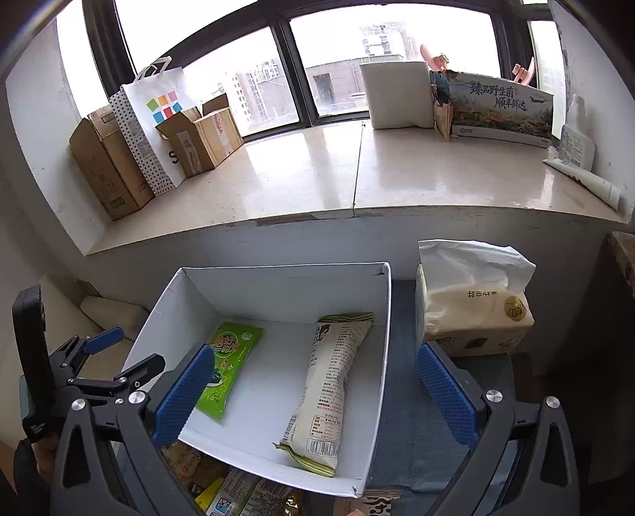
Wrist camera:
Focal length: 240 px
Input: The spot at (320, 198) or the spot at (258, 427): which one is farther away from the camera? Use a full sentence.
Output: Of the spot at (320, 198) and the spot at (258, 427), the more remote from the camera is the spot at (320, 198).
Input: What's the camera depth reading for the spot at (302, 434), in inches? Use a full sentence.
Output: The camera sees the spot at (302, 434) at a depth of 8.0 inches.
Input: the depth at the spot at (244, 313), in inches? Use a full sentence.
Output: The spot at (244, 313) has a depth from the camera of 14.4 inches.
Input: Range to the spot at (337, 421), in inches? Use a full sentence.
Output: From the lens, the spot at (337, 421) is about 8.4 inches away.
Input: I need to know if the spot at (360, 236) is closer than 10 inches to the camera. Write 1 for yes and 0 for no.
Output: 0
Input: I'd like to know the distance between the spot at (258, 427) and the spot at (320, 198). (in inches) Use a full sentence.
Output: The spot at (320, 198) lies at a distance from the spot at (258, 427) of about 12.4 inches.
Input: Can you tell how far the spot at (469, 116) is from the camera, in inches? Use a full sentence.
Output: From the viewpoint of this photo, the spot at (469, 116) is 14.5 inches away.
